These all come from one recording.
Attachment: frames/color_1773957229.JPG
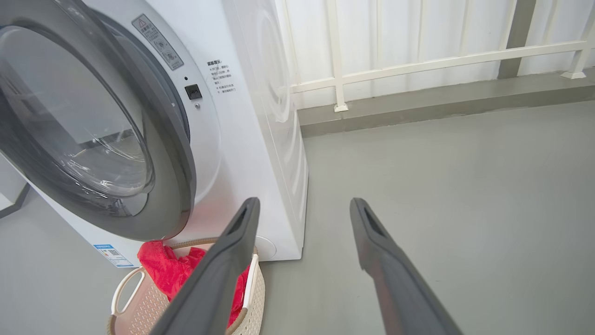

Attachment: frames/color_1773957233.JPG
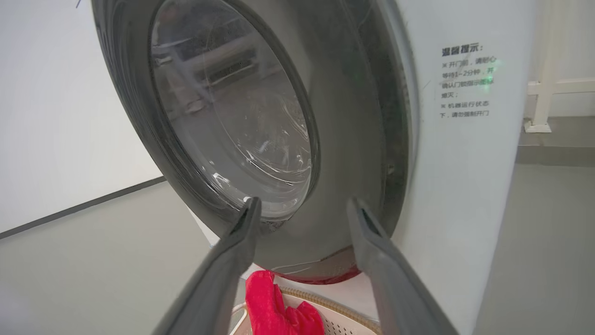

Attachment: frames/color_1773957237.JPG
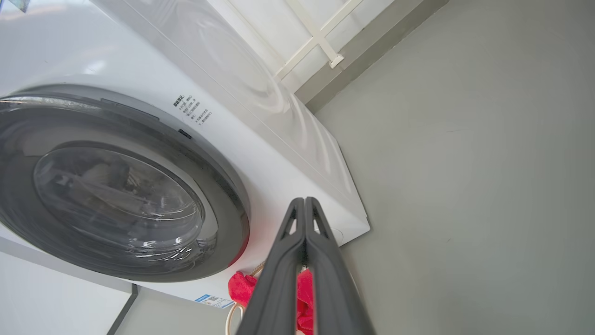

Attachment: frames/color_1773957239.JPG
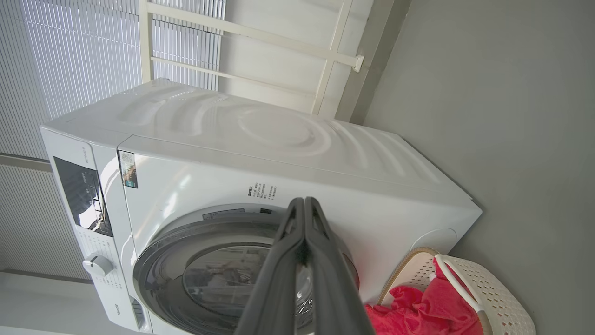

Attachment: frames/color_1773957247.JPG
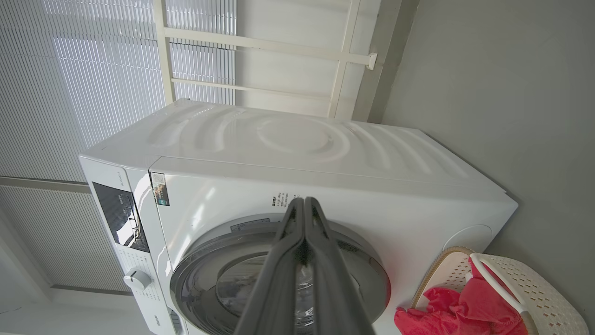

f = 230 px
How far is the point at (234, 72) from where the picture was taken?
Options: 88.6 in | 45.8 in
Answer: 45.8 in
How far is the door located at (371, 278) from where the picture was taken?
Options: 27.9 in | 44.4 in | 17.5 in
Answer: 17.5 in
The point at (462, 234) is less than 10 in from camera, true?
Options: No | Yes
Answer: No
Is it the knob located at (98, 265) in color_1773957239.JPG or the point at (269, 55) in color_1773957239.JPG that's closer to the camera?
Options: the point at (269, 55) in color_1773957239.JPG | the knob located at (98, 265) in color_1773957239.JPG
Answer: the knob located at (98, 265) in color_1773957239.JPG
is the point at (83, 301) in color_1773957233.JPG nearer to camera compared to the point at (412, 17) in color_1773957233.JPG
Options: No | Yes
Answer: No
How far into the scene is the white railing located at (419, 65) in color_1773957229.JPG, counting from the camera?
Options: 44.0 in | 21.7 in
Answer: 44.0 in
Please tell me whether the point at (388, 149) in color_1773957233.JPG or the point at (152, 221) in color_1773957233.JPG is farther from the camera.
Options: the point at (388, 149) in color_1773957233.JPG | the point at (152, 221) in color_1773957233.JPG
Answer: the point at (152, 221) in color_1773957233.JPG
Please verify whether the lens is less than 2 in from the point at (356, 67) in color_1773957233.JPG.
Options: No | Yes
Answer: No
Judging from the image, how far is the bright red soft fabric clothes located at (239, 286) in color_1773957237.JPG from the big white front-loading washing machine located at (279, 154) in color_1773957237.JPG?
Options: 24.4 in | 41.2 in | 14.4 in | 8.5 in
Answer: 14.4 in
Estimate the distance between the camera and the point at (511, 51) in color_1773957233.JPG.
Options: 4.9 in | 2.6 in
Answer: 4.9 in
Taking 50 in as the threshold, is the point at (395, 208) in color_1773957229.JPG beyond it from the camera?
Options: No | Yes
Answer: No
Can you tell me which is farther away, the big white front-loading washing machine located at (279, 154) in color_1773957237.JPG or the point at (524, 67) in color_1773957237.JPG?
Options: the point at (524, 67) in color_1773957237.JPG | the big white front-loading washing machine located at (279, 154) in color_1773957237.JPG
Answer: the point at (524, 67) in color_1773957237.JPG
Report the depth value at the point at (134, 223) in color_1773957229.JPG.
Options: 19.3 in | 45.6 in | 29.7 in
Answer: 19.3 in
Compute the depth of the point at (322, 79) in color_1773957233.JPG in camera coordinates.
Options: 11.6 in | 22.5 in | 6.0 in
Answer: 6.0 in
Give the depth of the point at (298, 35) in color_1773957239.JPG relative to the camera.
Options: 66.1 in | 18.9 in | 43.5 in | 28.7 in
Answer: 43.5 in
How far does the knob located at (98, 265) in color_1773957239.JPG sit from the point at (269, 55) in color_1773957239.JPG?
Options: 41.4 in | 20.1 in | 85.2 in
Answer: 41.4 in
